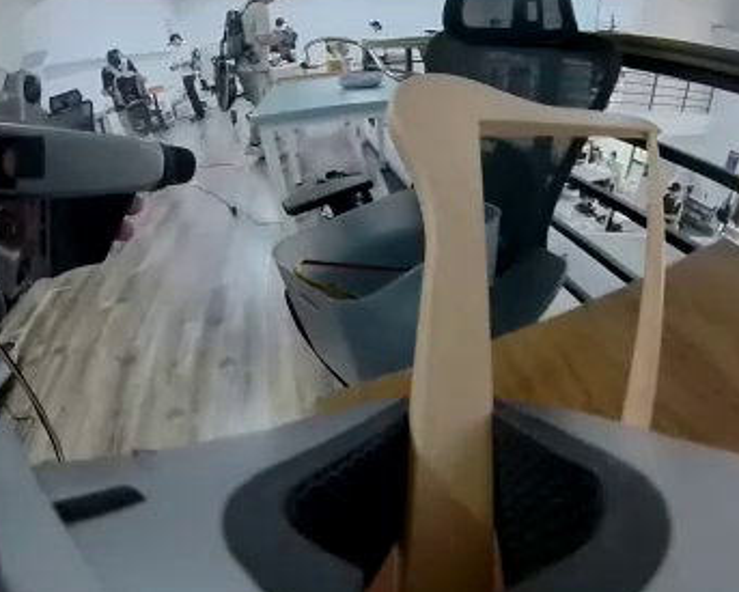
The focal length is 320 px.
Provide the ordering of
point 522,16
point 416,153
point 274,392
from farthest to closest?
point 274,392 > point 522,16 > point 416,153

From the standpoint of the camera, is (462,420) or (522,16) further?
(522,16)

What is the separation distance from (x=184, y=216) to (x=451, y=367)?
267.6 cm

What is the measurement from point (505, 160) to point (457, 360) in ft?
2.243

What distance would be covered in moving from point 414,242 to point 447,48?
514 millimetres

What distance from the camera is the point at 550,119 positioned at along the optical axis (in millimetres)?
125

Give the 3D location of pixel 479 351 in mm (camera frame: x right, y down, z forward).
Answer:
(34, 18, 98)

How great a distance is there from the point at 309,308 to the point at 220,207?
7.213 feet

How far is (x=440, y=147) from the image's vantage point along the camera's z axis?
0.394 feet

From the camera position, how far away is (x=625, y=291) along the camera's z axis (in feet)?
0.934

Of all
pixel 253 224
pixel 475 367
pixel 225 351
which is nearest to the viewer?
pixel 475 367

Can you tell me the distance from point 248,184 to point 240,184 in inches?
3.26

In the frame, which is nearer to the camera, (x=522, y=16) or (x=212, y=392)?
(x=522, y=16)

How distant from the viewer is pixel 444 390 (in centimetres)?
10.0

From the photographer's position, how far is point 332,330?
1.541 ft

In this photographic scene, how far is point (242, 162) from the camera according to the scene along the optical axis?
10.099 feet

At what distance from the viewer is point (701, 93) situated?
3.076 m

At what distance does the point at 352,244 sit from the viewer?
665 millimetres

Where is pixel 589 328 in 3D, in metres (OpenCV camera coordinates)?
(0.204, 0.038, 0.263)

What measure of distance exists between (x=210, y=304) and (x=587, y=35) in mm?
1706

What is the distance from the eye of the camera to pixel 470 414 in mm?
99

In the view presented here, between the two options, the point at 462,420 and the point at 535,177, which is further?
the point at 535,177

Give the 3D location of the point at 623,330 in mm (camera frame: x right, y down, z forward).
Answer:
(237, 43, 251)
